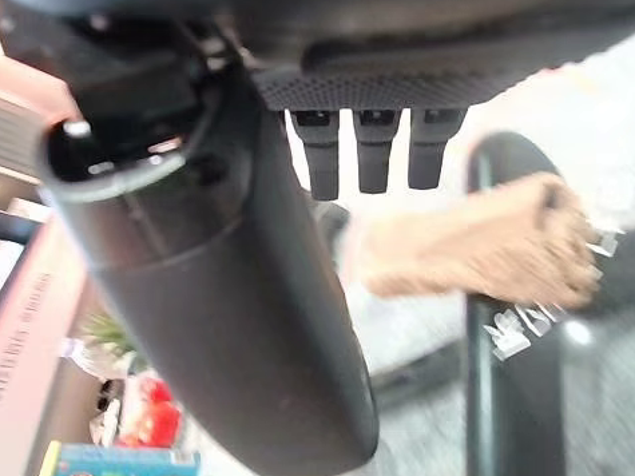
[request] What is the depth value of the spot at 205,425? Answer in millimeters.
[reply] 89 millimeters.
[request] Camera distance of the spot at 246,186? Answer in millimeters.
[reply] 64 millimeters.
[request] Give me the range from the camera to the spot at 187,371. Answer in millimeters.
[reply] 79 millimeters.
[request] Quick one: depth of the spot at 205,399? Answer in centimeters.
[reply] 8.3 centimeters.
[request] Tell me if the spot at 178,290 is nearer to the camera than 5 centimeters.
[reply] No.
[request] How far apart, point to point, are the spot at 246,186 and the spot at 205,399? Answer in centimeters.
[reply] 4.6 centimeters.
